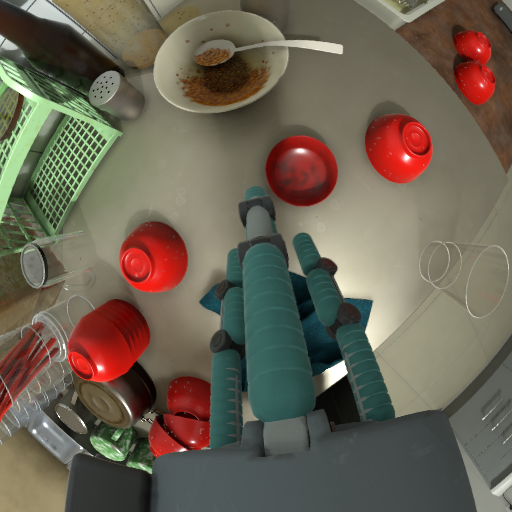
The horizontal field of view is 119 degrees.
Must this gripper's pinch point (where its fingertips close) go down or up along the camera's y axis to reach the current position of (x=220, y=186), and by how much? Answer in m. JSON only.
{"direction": "up", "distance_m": 0.082}

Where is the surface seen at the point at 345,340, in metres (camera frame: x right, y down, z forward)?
(0.045, 0.043, 0.114)

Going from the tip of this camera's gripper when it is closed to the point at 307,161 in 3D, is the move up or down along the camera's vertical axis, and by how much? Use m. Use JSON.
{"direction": "up", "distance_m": 0.114}

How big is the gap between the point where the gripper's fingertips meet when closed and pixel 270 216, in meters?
0.05

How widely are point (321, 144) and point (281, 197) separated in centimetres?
8.5

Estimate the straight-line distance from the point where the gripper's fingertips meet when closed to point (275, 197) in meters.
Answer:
0.16

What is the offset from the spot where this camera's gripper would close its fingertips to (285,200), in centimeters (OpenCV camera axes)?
(2.8, -5.6, 11.5)

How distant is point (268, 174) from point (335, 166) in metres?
0.08

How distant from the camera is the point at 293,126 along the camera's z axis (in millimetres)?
298

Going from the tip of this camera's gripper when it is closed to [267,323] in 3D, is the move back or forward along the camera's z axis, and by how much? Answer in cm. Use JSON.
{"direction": "back", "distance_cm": 11.6}

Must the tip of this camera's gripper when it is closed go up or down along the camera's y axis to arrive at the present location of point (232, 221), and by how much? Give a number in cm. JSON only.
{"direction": "up", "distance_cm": 3.6}

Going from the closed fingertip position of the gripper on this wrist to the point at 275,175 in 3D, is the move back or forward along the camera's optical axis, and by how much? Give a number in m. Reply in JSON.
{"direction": "forward", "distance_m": 0.128}

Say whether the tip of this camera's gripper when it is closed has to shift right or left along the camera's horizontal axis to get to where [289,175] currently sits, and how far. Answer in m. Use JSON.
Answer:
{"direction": "right", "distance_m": 0.036}

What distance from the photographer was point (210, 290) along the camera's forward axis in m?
0.32

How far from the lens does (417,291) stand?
1.084 ft

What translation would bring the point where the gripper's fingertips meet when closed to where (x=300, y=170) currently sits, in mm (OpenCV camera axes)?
(50, -101, 130)

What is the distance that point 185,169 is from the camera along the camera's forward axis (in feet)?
1.03

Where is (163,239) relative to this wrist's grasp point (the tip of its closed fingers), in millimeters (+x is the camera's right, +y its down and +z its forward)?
(-127, -11, 126)

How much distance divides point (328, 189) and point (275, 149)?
0.08 meters

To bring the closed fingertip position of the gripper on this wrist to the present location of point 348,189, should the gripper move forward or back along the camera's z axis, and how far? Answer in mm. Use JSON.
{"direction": "forward", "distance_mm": 134}
